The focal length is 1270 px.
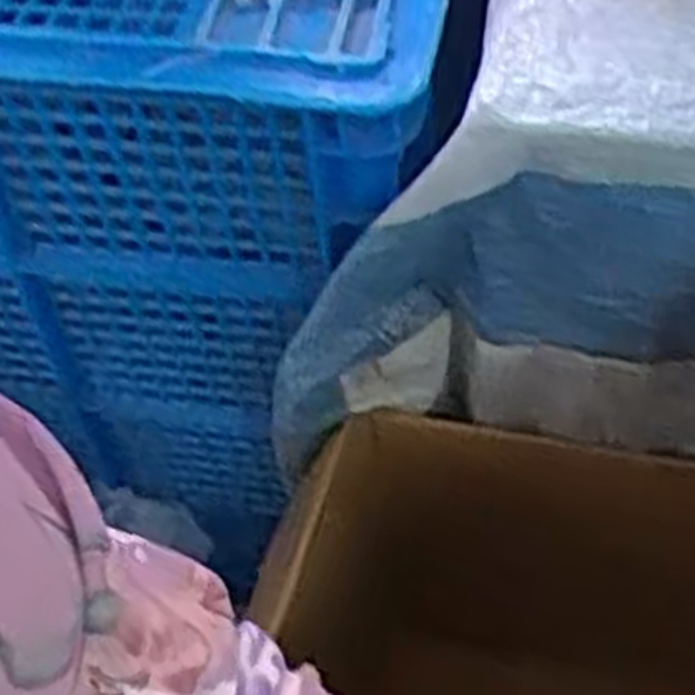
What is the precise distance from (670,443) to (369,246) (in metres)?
0.220

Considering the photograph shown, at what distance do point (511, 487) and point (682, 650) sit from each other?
16.8 centimetres

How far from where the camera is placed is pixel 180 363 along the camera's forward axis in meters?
0.769

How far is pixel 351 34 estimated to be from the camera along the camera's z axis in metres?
0.600

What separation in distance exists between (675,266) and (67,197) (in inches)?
12.42

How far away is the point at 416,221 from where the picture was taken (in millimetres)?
598

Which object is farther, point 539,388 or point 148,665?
point 539,388

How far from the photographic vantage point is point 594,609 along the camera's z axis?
88.9 centimetres

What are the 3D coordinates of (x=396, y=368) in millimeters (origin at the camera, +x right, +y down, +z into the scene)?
(28, 12, 709)

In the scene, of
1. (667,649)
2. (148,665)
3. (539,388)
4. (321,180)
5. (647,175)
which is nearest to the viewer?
(148,665)

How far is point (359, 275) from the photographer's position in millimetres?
630

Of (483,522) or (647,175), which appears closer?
(647,175)

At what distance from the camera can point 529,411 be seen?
723 millimetres

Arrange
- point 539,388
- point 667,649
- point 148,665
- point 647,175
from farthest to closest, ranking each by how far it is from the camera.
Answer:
point 667,649 > point 539,388 > point 647,175 > point 148,665

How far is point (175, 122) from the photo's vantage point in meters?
0.607

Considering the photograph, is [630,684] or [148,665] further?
[630,684]

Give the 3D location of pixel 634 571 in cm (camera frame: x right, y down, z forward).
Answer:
(19.5, 15.2, 85.7)

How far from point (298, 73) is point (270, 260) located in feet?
0.451

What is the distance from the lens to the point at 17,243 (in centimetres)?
70.5

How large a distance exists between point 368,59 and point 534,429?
25.7 cm

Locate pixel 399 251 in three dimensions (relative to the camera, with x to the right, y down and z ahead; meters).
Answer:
(0.026, -0.047, 0.616)

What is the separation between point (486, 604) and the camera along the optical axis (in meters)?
0.925

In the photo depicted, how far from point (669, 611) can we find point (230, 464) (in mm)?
317
